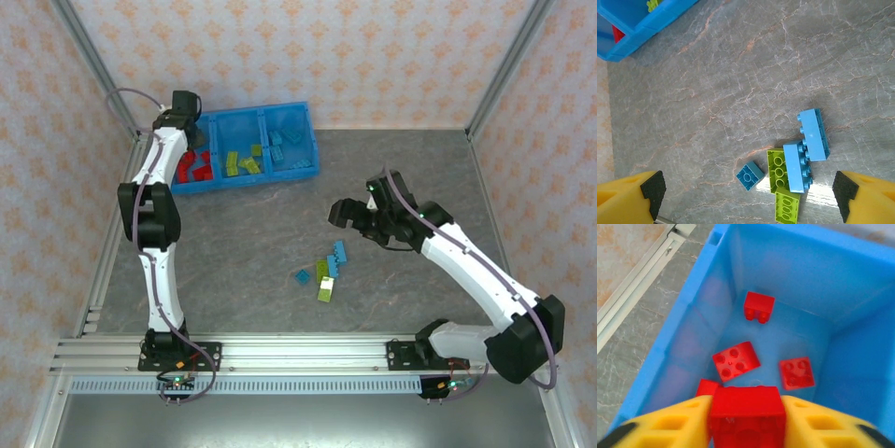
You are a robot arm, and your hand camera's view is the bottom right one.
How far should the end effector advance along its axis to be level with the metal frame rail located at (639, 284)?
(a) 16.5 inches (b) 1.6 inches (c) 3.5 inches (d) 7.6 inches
(d) 7.6 inches

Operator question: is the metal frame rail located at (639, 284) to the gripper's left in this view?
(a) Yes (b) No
(a) Yes

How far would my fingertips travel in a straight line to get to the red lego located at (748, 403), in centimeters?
1.6 centimeters.

